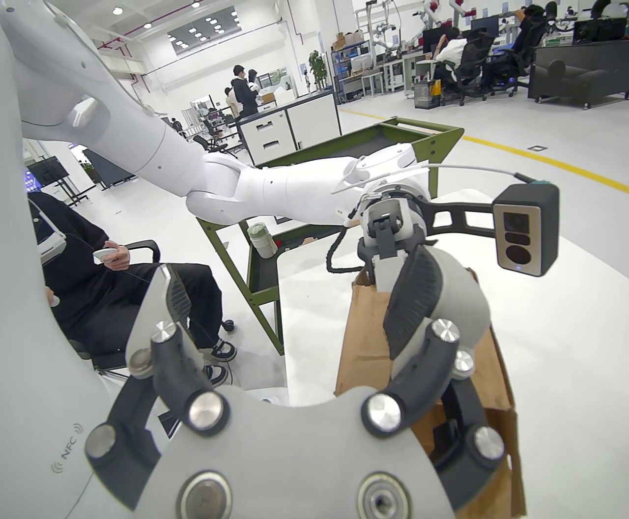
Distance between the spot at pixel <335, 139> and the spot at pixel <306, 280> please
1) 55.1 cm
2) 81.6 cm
1)

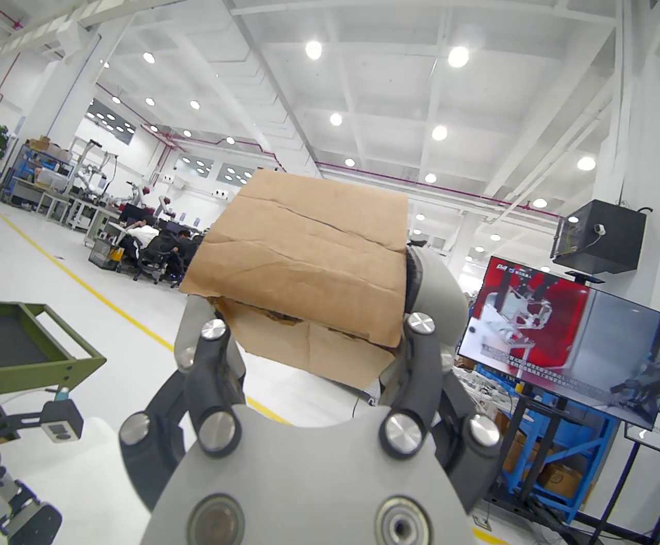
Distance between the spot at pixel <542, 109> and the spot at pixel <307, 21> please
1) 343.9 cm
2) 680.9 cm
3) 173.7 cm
1)

